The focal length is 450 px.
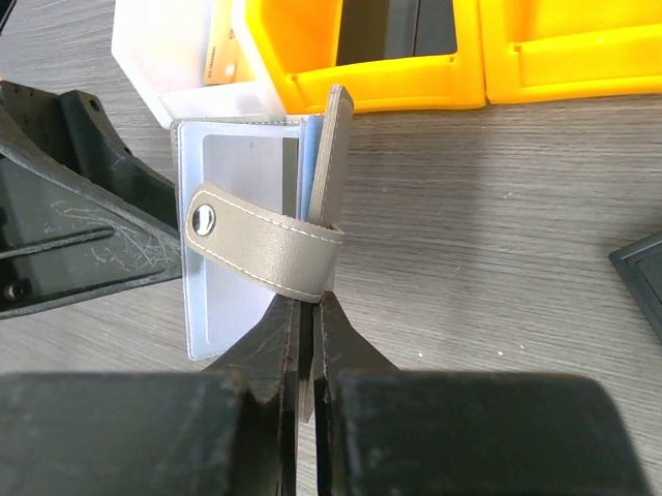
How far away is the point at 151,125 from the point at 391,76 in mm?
251

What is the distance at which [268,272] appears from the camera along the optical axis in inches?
4.87

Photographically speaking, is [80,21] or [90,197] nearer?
[90,197]

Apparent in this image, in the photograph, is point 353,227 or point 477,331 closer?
point 477,331

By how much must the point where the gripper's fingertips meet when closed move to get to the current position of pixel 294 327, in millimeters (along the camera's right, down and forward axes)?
(-1, 2, -43)

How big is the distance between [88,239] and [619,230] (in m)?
0.24

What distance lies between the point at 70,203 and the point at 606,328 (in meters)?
0.25

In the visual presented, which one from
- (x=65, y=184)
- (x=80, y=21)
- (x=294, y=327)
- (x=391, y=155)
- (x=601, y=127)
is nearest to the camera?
(x=294, y=327)

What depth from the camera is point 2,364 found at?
0.51 metres

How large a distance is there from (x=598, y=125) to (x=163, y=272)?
21.8cm

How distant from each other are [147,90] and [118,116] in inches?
4.89

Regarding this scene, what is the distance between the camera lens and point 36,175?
16.0 centimetres

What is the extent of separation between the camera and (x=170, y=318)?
1.228ft

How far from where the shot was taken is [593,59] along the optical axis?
19.3 cm

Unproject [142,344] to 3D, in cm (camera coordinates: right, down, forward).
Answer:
(-16.8, 8.6, 39.1)

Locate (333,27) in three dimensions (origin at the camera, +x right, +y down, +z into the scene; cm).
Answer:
(0.1, -14.6, 29.6)

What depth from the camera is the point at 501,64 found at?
20.4 centimetres

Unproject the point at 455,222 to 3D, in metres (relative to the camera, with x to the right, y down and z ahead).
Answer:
(0.072, -0.015, 0.260)

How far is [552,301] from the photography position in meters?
0.23

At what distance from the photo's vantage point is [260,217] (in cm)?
12.4

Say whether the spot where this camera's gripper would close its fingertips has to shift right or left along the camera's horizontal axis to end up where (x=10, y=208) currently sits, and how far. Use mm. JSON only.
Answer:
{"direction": "left", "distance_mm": 116}

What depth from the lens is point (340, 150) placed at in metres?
0.13

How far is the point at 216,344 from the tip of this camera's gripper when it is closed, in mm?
54

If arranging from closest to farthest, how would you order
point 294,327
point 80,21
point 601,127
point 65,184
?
point 294,327
point 65,184
point 601,127
point 80,21

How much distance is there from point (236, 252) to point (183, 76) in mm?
268

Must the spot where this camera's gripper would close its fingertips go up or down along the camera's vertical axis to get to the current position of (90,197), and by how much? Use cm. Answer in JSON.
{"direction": "up", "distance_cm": 3.6}

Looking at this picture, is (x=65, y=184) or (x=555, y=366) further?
(x=555, y=366)
